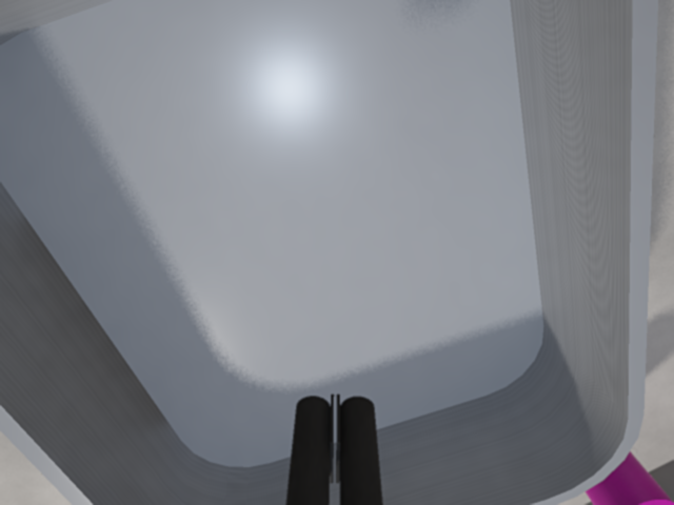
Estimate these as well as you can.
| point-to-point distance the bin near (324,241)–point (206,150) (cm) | 6.9 |
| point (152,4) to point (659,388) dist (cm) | 36.9 |
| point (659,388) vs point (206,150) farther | point (659,388) |
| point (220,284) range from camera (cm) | 22.1 |
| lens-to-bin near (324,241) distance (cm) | 21.7 |
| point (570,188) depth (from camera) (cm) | 18.0 |
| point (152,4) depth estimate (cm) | 16.6 |
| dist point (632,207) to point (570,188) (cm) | 3.5 |
